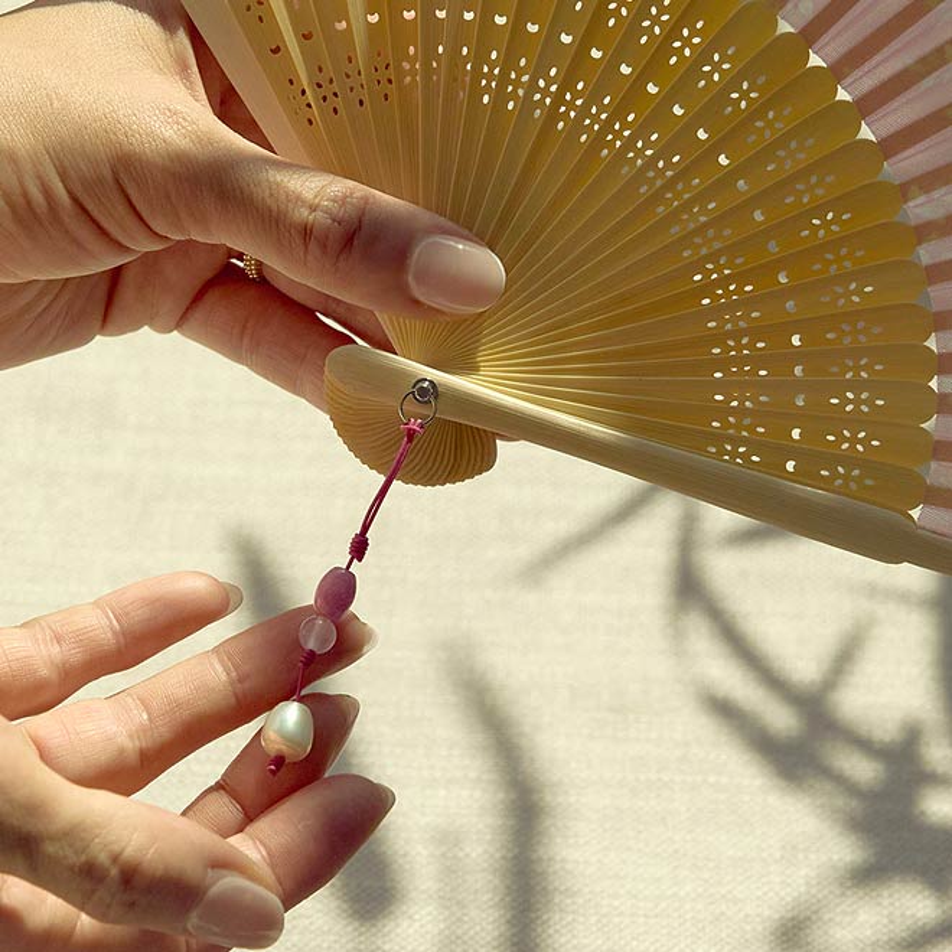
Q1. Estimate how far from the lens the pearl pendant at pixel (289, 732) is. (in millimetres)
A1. 349 millimeters

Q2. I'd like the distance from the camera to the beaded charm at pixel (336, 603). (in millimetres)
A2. 365 millimeters

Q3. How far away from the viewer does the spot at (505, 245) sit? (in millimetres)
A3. 356 millimeters

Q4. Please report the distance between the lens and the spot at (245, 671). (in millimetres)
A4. 384 millimeters

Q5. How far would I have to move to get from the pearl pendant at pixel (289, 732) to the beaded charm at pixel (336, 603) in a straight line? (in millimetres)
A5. 29 millimeters

